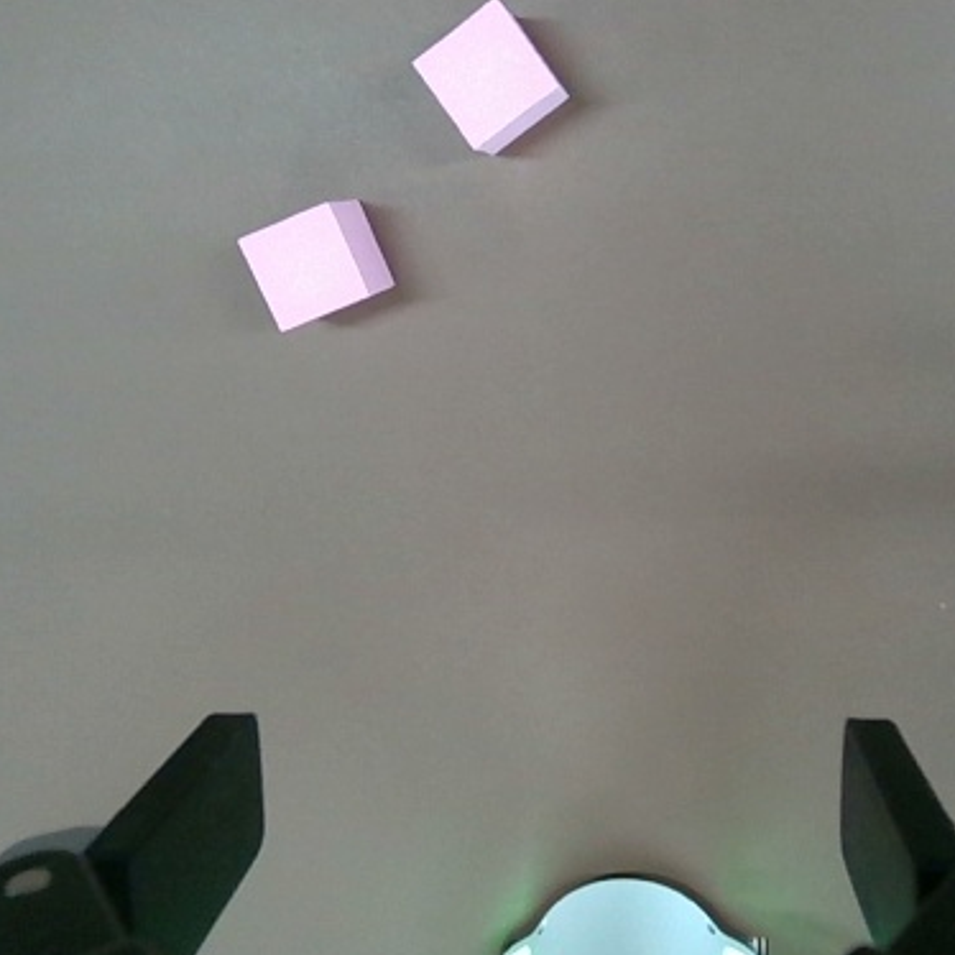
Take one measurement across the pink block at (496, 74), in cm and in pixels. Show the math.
Real size ≈ 5.9 cm
Endpoints: (448, 111), (531, 48)
Size in pixels = √((531 − 448)² + (111 − 48)²) = 104 px
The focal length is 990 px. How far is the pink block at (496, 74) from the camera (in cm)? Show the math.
Depth = focal length × real size / size in pixels = 990 × 5.9 / 104 = 56.2 cm
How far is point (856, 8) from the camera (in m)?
0.593
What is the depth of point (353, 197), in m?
0.634
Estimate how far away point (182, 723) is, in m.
0.724
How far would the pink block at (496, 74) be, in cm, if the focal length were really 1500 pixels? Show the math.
Depth = focal length × real size / size in pixels = 1500 × 5.9 / 104 = 85.1 cm
